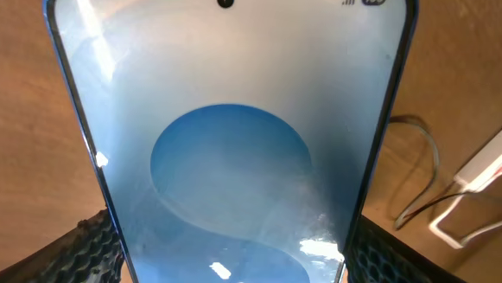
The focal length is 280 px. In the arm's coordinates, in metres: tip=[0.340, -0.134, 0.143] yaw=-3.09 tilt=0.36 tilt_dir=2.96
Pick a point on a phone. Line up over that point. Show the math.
Phone: at (232, 70)
Spot straight below the gripper: (236, 227)
Error right in the picture ≈ -0.002 m
Error up in the picture ≈ 0.056 m
Picture right, in the arm's axes = (cos(yaw), sin(yaw)) = (cos(-3.09), sin(-3.09)) = (-0.999, -0.052)
Picture up, in the arm's axes = (-sin(yaw), cos(yaw)) = (0.052, -0.999)
Move = error right · picture right + error up · picture up = -0.002 · (-0.999, -0.052) + 0.056 · (0.052, -0.999) = (0.005, -0.056) m
Goal = tip + move = (0.340, -0.134) + (0.005, -0.056) = (0.345, -0.190) m
Length of the move = √(0.005² + (-0.056)²) = 0.056 m
Lined up to begin with (within 0.02 m)? 0.056 ≥ 0.02, so no
